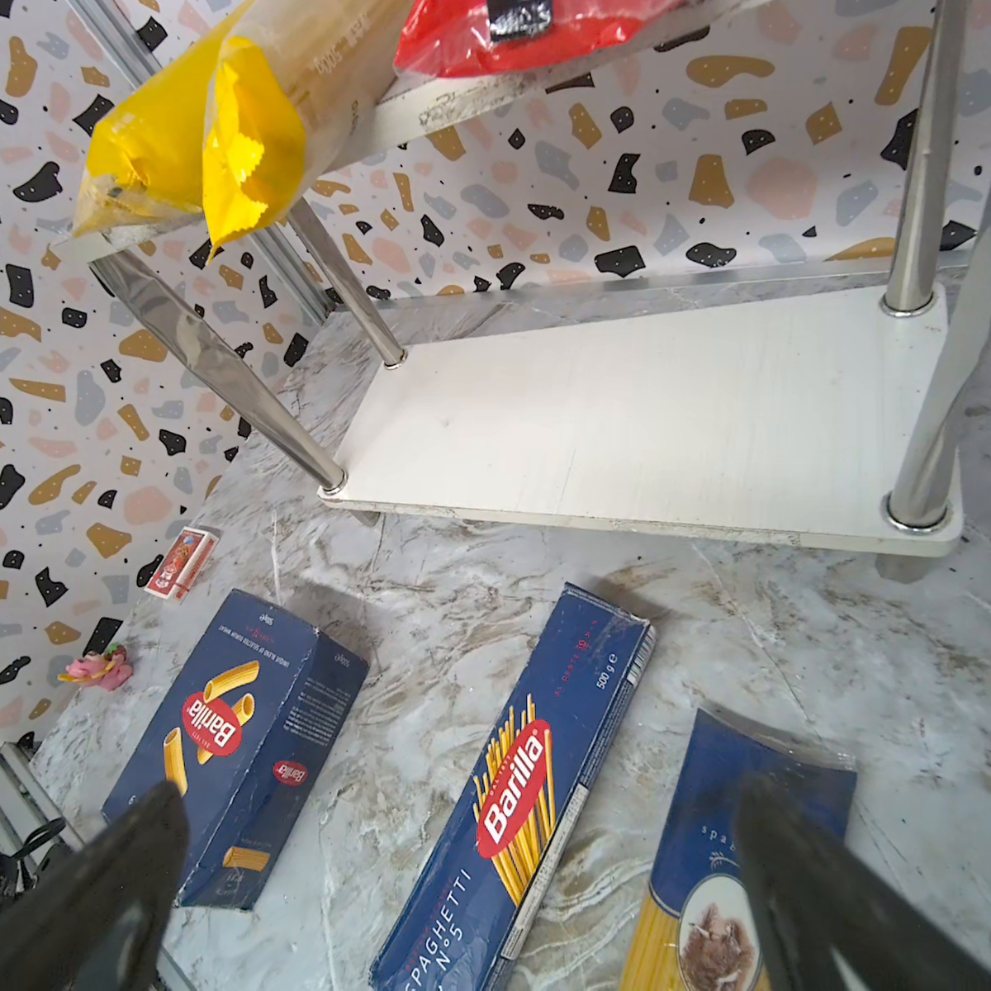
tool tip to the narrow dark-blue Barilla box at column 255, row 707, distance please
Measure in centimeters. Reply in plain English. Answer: The gap from the gripper tips to the narrow dark-blue Barilla box at column 255, row 707 is around 39.7 centimeters.
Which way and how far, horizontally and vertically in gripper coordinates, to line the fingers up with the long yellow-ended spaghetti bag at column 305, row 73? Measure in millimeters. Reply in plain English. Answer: Aligning the claw with the long yellow-ended spaghetti bag at column 305, row 73 in the end effector's frame takes 53 millimeters left and 121 millimeters up.
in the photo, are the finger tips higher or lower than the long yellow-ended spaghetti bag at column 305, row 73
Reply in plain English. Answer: The finger tips are lower in the photo.
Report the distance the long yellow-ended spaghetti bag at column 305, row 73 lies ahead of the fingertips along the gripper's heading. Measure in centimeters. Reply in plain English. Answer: To be level with the long yellow-ended spaghetti bag at column 305, row 73, the gripper must still advance 15.6 centimeters.
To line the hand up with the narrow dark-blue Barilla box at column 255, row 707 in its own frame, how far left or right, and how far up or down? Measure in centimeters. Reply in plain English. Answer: To line the gripper up with the narrow dark-blue Barilla box at column 255, row 707 in its own frame, it should move 16.5 centimeters left and 25.1 centimeters down.
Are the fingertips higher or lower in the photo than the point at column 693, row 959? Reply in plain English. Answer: In the photo, the fingertips appear higher than the point at column 693, row 959.
